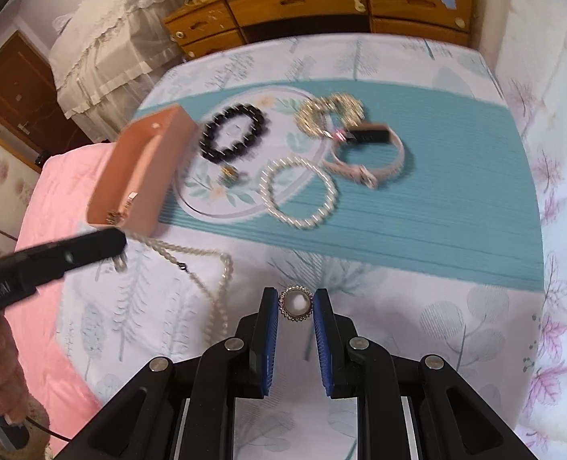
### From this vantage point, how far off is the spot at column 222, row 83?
37.9 cm

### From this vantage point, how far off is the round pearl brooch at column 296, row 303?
13.2 cm

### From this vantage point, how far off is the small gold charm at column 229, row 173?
26.4 cm

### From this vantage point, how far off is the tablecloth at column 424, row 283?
17.7 cm

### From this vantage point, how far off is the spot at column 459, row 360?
14.2 cm

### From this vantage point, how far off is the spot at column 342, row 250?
20.8 cm

